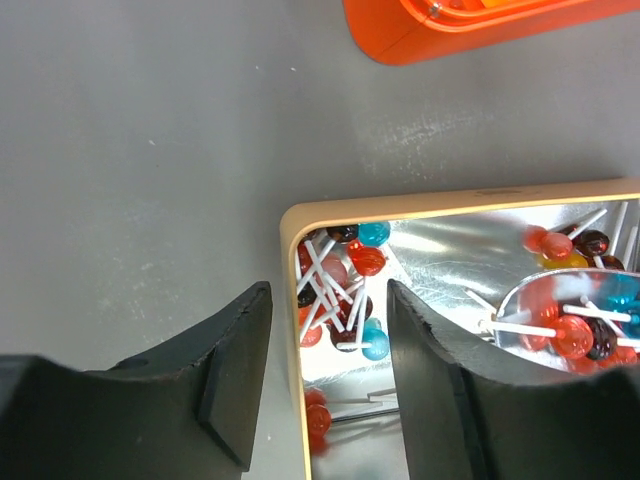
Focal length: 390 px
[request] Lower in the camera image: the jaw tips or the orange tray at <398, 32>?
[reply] The jaw tips
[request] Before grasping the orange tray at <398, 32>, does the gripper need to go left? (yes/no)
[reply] No
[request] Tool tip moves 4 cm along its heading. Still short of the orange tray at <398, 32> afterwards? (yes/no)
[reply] Yes
